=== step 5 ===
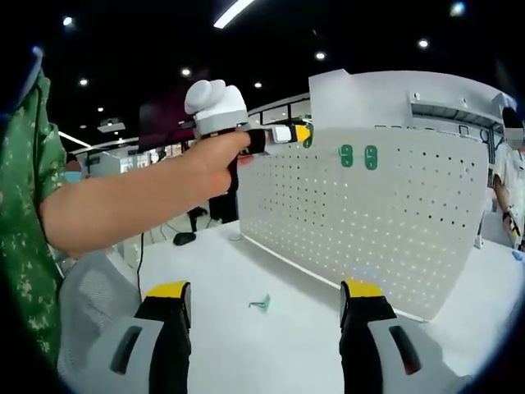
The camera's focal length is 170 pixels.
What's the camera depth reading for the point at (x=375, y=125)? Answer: 2.018m.
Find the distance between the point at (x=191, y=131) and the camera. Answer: 0.707m.
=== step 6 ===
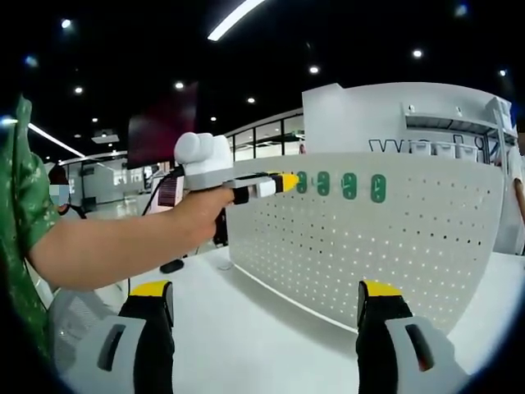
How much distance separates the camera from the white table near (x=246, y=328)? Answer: 0.320m.
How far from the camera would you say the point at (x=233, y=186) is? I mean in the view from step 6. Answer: 0.225m.
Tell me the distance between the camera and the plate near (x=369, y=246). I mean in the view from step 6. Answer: 0.251m.
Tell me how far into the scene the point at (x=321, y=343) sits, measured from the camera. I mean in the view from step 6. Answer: 0.260m.
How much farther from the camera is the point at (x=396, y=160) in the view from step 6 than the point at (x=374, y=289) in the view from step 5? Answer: 0.121m.
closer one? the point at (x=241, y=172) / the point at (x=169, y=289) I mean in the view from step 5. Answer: The point at (x=169, y=289).
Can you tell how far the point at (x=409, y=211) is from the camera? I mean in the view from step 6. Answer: 0.194m.
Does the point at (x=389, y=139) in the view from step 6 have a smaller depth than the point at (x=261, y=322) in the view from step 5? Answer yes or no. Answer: No.
